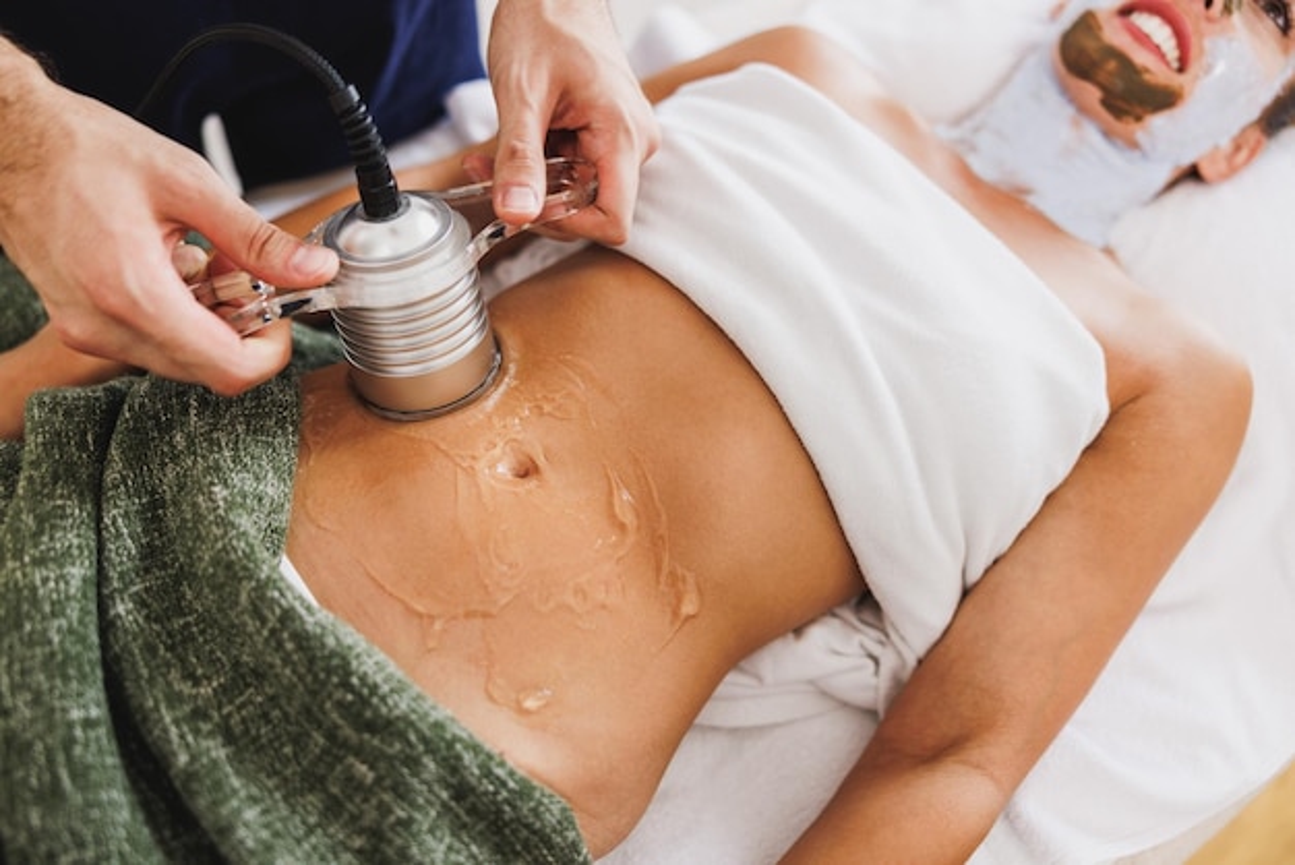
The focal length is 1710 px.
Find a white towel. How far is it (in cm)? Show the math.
Position in the image: (874, 334)
Endpoints: (712, 79), (1004, 545)
Size in pixels = sqrt((1004 - 712)^2 + (545 - 79)^2) = 550 px
True size ≈ 31.0 cm
Distance from the camera = focal length * true size / size in pixels = 1710 * 31.0 / 550 = 96.4 cm
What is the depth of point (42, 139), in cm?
83.1
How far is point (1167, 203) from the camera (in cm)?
114.2
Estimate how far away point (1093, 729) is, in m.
1.01
